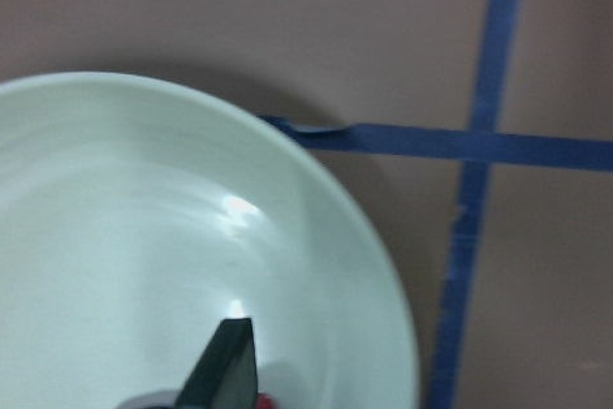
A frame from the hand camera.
Looking down the gripper's axis, the fingertips are behind the plate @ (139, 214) by 4.5 cm.
Along its own axes, the gripper should go toward the plate by 9.5 cm left and 2.1 cm up.
